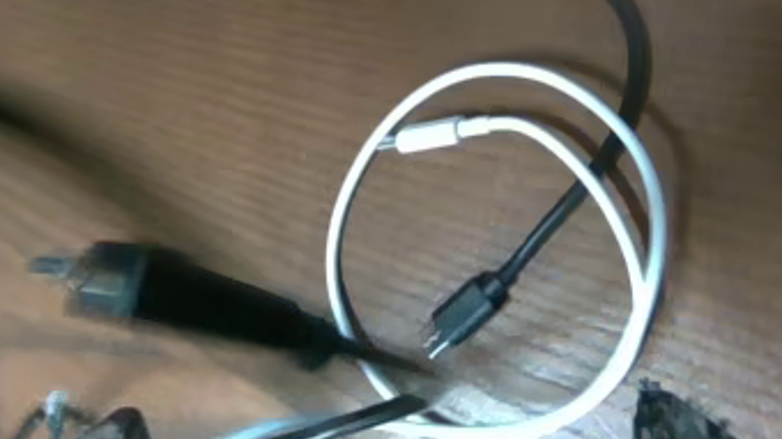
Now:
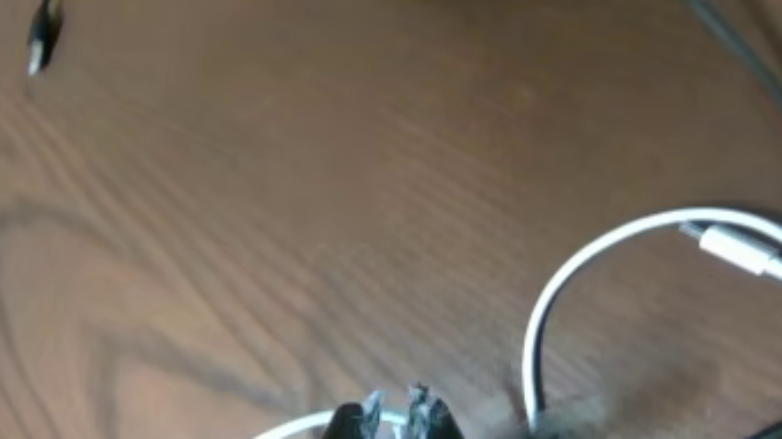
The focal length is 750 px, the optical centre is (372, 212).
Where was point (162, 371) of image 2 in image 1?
[22, 351]
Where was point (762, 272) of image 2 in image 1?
[505, 71]
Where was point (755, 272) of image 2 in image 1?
[500, 73]
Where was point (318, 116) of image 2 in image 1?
[94, 56]
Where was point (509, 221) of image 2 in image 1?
[281, 100]
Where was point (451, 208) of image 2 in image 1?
[229, 104]
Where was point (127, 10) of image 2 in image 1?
out of view
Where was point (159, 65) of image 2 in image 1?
out of view
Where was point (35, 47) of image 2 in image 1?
out of view
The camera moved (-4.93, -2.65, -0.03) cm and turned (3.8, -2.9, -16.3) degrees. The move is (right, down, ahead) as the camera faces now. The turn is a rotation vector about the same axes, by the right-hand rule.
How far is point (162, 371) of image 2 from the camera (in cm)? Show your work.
In image 1: (22, 351)
Lens distortion: small
With the camera's turn undone = (22, 351) rotated by (-3.8, 2.9, 16.3) degrees = (32, 301)
Parallax in x = 32 - 162 = -130 px
Pixels from centre = 32 - 372 = -340 px
Depth = (focal length · move right - pixels from centre · move ahead) / parallax = (750 · (-4.93) - (-340) · (-0.03)) / (-130) = (-3697.5 - 10.2) / (-130) = -3707.7 / (-130) = 28.5 cm
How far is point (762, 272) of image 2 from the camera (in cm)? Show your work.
In image 1: (505, 71)
Lens distortion: small
With the camera's turn undone = (505, 71) rotated by (-3.8, 2.9, 16.3) degrees = (570, 168)
Parallax in x = 570 - 762 = -192 px
Pixels from centre = 570 - 372 = 198 px
Depth = (focal length · move right - pixels from centre · move ahead) / parallax = (750 · (-4.93) - 198 · (-0.03)) / (-192) = (-3697.5 - (-5.94)) / (-192) = -3691.56 / (-192) = 19.2 cm
